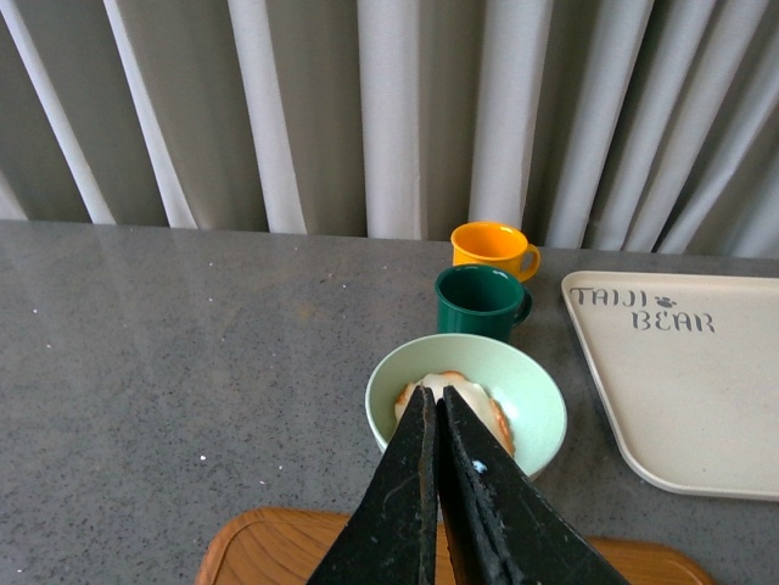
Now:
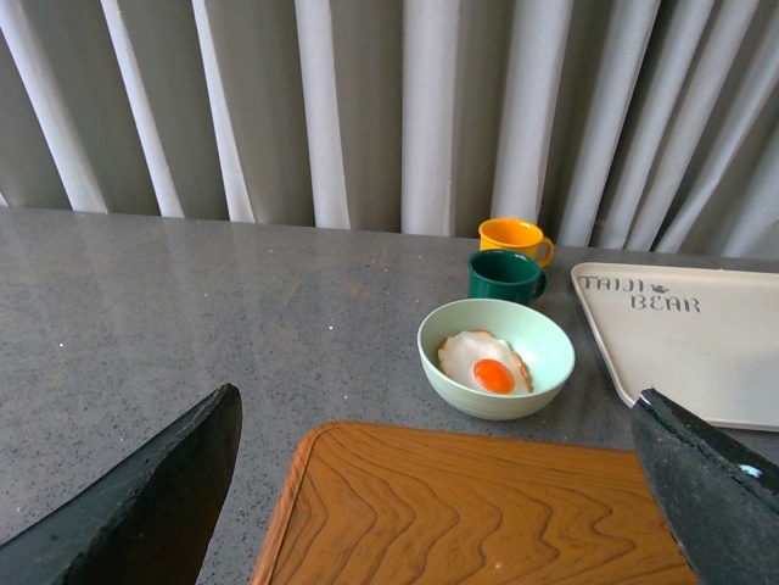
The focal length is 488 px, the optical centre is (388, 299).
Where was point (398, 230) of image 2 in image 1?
[363, 233]
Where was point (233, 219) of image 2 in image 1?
[171, 225]
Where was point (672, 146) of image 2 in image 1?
[679, 132]
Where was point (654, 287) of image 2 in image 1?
[659, 299]
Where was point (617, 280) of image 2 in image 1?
[616, 292]
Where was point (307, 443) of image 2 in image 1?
[219, 547]
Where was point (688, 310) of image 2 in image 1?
[700, 329]
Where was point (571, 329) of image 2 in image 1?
[562, 359]
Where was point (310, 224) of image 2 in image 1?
[262, 228]
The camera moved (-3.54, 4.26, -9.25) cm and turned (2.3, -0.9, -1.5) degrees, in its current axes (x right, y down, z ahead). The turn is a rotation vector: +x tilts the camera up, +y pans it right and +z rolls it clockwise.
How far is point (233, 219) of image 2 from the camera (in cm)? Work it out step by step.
Match in image 1: (171, 225)
Lens distortion: small
Corrected for the turn = (171, 225) rotated by (-2.3, 0.9, 1.5) degrees = (183, 240)
Disparity in x = 183 − 233 = -50 px
Pixels from centre = 183 − 388 = -205 px
Depth = (focal length × move right − pixels from centre × move ahead) ÷ disparity = (488 × (-3.54) − (-205) × (-9.25)) ÷ (-50) = (-1727.52 − 1896.25) ÷ (-50) = -3623.77 ÷ (-50) = 72.5 cm
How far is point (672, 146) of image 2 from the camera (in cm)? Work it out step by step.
Match in image 1: (679, 132)
Lens distortion: small
Corrected for the turn = (679, 132) rotated by (-2.3, 0.9, 1.5) degrees = (690, 160)
Disparity in x = 690 − 672 = 18 px
Pixels from centre = 690 − 388 = 302 px
Depth = (focal length × move right − pixels from centre × move ahead) ÷ disparity = (488 × (-3.54) − 302 × (-9.25)) ÷ 18 = (-1727.52 − (-2793.5)) ÷ 18 = 1065.98 ÷ 18 = 59.2 cm
